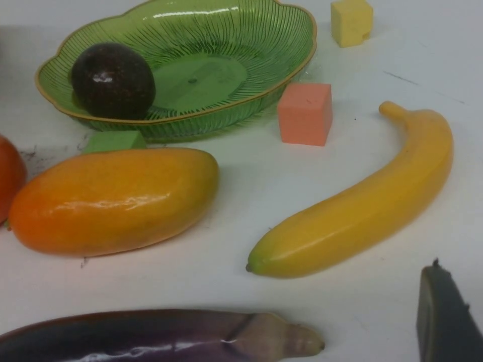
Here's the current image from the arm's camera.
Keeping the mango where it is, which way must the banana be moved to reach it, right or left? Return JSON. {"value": "left"}
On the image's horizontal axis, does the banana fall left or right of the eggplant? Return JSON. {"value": "right"}
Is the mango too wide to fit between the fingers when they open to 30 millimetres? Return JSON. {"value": true}
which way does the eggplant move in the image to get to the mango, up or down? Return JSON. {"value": "up"}
